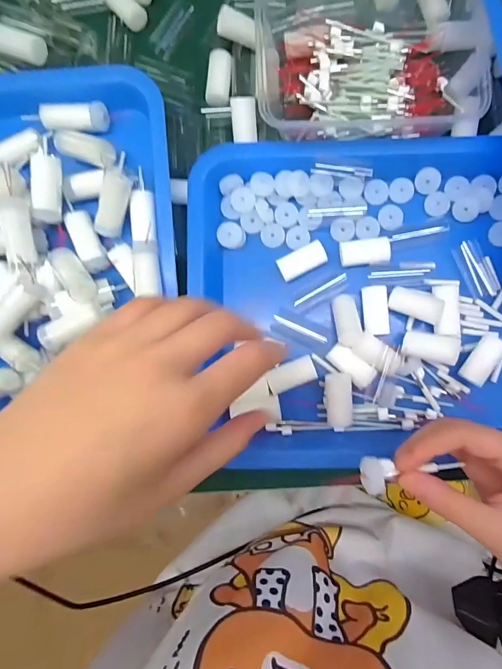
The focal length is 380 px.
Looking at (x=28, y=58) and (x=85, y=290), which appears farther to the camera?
(x=28, y=58)

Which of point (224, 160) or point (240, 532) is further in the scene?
point (240, 532)

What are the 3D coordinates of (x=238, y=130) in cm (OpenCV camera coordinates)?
(-0.7, -17.6, 32.3)

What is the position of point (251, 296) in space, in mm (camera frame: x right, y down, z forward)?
(4, -34, 328)

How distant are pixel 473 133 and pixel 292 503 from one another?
43.4 cm

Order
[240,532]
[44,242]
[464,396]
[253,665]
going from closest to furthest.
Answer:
[253,665] → [464,396] → [44,242] → [240,532]

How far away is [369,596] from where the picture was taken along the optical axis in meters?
0.31

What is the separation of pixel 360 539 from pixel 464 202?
342 mm

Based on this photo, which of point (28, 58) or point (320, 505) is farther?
point (320, 505)

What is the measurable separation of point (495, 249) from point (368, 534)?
0.31 metres

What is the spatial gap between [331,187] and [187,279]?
145 millimetres

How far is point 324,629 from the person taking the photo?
286mm

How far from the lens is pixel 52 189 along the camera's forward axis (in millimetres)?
313

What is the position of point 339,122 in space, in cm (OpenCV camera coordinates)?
(7.4, -17.3, 29.6)

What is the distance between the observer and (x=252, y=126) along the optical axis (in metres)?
0.32

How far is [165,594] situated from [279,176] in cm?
40.8

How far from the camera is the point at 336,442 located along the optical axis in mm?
308

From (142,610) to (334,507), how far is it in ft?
0.71

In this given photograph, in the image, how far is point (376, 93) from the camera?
0.29 meters

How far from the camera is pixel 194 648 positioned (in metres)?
0.25

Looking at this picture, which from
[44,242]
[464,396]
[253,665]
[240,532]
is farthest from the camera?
[240,532]

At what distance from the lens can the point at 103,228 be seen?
32.2 centimetres

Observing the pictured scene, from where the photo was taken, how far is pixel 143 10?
1.161ft
